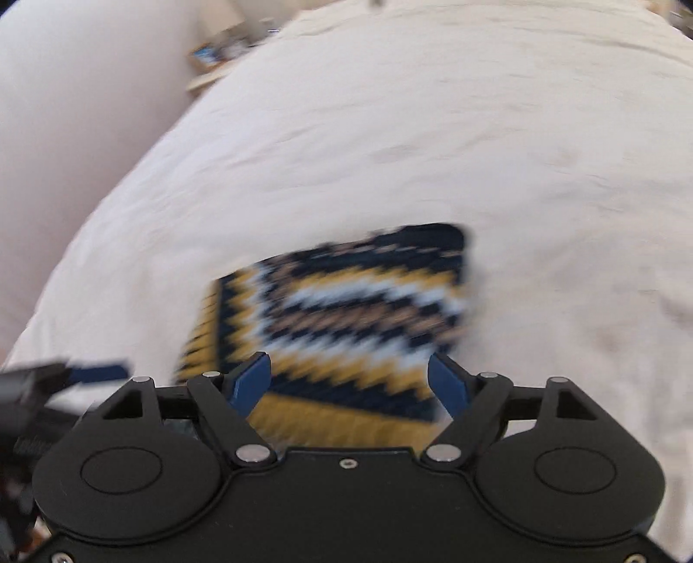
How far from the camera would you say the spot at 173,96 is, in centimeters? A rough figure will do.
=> Looks like 120cm.
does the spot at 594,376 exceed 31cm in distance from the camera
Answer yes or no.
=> no
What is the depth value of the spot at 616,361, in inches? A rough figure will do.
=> That's 6in.
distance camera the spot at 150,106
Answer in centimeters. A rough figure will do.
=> Estimated at 112cm.
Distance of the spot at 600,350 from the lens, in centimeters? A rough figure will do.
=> Looks like 17cm.
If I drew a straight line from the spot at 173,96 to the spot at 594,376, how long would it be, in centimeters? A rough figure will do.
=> roughly 177cm
